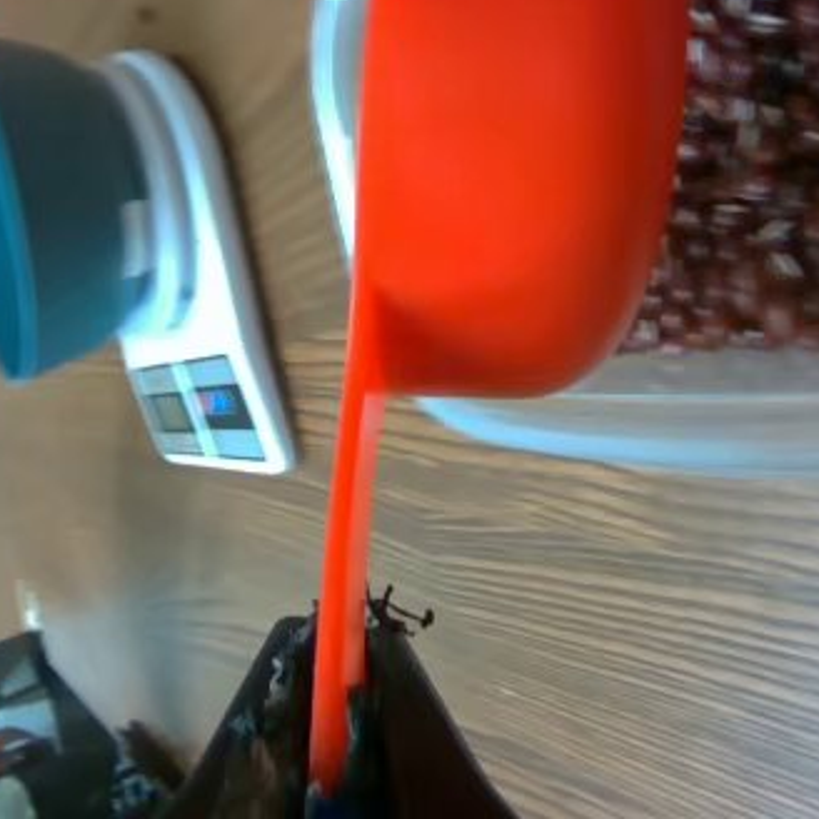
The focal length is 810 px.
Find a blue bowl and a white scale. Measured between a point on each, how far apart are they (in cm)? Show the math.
Blue bowl: pixel (28, 133), depth: about 32.2 cm
White scale: pixel (196, 348), depth: about 40.7 cm
Offset across the image: about 9.8 cm
Depth offset = 40.7 - 32.2 = 8.5 cm
Distance = sqrt(offset across the image^2 + depth offset^2) = sqrt(9.8^2 + 8.5^2) = 13.0 cm
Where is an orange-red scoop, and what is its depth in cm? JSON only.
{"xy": [523, 86], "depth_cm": 8.5}
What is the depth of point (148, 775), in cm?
70.2
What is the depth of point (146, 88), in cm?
37.0
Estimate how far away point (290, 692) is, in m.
0.073
